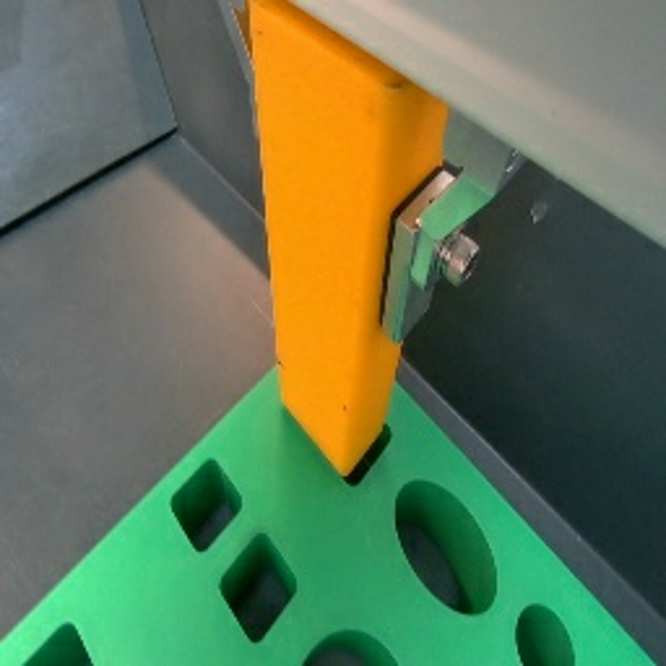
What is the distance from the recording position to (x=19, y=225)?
33.2 centimetres

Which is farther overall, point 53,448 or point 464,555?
point 53,448

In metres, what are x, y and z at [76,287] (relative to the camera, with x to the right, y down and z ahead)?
(-0.191, -0.026, 0.309)

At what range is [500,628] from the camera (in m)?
0.182

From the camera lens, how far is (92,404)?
0.267 meters

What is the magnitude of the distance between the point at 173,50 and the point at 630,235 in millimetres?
370

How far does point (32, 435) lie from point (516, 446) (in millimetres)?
312

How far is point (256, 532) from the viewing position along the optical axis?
0.631 feet

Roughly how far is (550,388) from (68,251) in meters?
0.359

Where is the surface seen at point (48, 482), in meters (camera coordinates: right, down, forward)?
(-0.167, 0.068, 0.242)

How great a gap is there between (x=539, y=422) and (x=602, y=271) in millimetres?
80

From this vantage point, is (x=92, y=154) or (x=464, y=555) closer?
(x=464, y=555)

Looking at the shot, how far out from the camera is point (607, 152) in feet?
0.200

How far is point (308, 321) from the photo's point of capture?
0.163 m

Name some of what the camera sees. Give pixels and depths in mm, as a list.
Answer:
- board (339,560): 189 mm
- block (326,235): 130 mm

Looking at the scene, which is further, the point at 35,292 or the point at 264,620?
the point at 35,292

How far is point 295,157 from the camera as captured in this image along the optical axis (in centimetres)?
12.3

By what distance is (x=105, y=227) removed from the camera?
33.9 cm
